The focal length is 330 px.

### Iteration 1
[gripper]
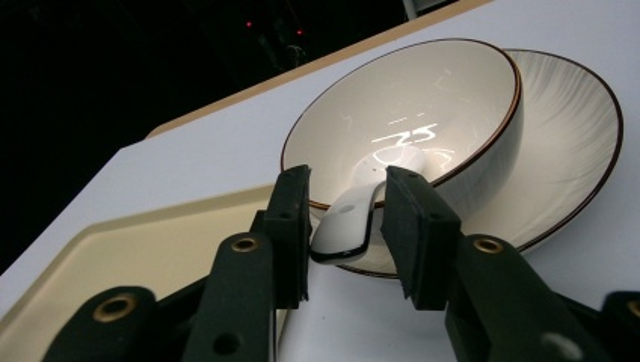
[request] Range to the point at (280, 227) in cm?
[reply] 7.5
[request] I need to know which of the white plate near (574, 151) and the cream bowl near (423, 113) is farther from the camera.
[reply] cream bowl
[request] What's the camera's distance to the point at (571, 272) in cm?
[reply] 14.0

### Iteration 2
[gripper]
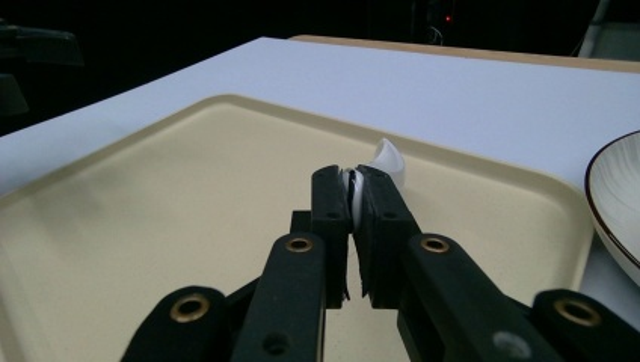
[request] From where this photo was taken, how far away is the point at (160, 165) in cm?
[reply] 30.2
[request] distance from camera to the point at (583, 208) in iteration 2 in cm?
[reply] 18.2
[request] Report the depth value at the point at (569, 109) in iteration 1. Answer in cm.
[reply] 17.2
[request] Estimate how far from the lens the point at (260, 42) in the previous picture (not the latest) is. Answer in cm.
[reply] 162.5
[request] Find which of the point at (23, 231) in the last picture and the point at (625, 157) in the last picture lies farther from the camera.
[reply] point at (23, 231) in the last picture
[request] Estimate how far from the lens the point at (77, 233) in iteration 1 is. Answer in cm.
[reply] 46.4
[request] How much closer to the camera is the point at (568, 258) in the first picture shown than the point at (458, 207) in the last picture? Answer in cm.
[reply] 6.4
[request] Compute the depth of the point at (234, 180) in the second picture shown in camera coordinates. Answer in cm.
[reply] 26.8
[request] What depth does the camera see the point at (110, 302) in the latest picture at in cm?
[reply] 18.9
